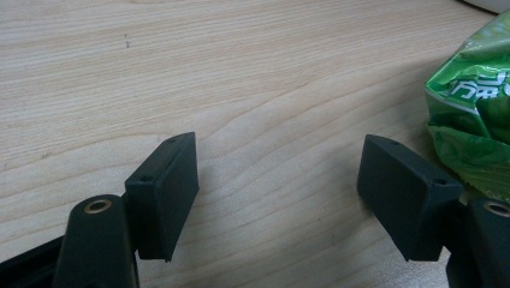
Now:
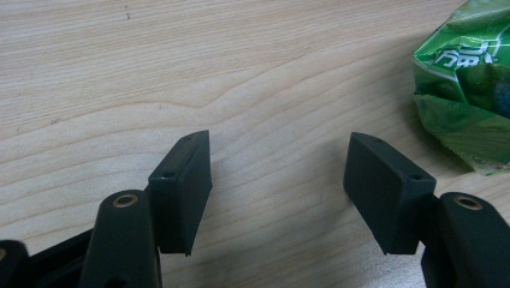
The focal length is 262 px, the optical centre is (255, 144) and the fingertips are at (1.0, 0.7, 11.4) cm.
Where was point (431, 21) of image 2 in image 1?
[436, 47]
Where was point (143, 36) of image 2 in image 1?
[142, 65]
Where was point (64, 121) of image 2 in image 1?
[55, 155]
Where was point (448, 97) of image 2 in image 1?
[468, 131]
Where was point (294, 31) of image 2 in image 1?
[297, 59]
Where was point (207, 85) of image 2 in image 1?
[208, 116]
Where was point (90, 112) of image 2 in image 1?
[84, 145]
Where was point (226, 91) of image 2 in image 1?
[228, 122]
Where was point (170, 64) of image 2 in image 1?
[169, 93]
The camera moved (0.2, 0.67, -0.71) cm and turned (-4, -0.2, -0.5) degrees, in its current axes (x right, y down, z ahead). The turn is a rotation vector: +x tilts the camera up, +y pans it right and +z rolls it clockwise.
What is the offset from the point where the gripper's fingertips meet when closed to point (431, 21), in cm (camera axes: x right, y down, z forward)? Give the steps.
Same point in image 1: (436, 47)
Lens distortion: small
Without the rotation = (436, 47) rotated by (4, 0.2, 0.5) degrees = (444, 27)
Disparity in x = 444 - 431 = 13 px
Pixels from centre = 444 - 255 = 189 px
Depth = (focal length * move right - pixels from centre * move ahead) / disparity = (262 * 0.2 - 189 * (-0.71)) / 13 = (52.4 - (-134.19)) / 13 = 186.59 / 13 = 14.4 cm
Right of the camera = (x - centre x) * depth / focal length = (431 - 255) * 14.4 / 262 = 9.7 cm
Down from the camera = (y - centre y) * depth / focal length = (21 - 144) * 14.4 / 262 = -6.8 cm
Offset = (right, down, depth) - fingertips = (9.7, -6.8, 14.4) - (1.0, 0.7, 11.4) = (8.7, -7.5, 3.0) cm
Would the fingertips close on that exact spot? no
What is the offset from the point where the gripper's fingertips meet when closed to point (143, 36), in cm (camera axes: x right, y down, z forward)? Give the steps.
Same point in image 1: (142, 65)
Lens distortion: small
Without the rotation = (142, 65) rotated by (4, 0.2, 0.5) degrees = (141, 44)
Disparity in y = 44 - 36 = 8 px, too small to triangulate
Depth ≈ 14.1 cm
Right of the camera = (x - centre x) * depth / focal length = (143 - 255) * 14.1 / 262 = -6.0 cm
Down from the camera = (y - centre y) * depth / focal length = (36 - 144) * 14.1 / 262 = -5.8 cm
Offset = (right, down, depth) - fingertips = (-6.0, -5.8, 14.1) - (1.0, 0.7, 11.4) = (-7.0, -6.5, 2.7) cm
Would the fingertips close on that exact spot? no
